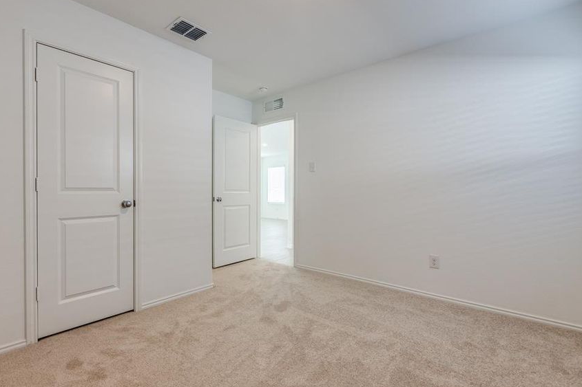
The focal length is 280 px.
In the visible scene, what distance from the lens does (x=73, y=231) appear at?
202cm

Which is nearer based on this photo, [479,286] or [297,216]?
[479,286]

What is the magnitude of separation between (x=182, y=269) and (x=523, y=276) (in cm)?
295

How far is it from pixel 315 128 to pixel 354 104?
0.58 m

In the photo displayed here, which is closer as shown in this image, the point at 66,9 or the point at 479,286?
the point at 66,9

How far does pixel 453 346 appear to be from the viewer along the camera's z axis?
183 centimetres

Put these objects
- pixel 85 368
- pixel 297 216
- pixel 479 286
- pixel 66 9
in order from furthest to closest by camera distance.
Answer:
1. pixel 297 216
2. pixel 479 286
3. pixel 66 9
4. pixel 85 368

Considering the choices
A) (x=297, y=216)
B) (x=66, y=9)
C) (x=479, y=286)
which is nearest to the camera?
(x=66, y=9)

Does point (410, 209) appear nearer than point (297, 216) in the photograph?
Yes

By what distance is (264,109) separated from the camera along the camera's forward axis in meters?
4.08

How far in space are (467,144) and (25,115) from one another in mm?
3365

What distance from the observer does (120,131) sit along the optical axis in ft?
7.35

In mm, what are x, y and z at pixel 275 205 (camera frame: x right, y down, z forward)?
(-586, 451, 10194)

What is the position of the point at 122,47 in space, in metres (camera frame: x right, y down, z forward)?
(-1.38, -1.20, 2.25)

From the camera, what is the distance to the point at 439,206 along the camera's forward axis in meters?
2.62

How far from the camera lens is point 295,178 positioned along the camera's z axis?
3711mm

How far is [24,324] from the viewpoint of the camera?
71.6 inches

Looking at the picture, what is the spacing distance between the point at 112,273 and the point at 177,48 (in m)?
2.08

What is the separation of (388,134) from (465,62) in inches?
34.9

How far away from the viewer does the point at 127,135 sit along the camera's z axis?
2.29 m

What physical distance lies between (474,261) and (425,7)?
2.12 meters

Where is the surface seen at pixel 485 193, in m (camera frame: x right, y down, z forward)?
(1.67, 0.00, 2.37)

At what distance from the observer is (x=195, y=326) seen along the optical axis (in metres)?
2.07
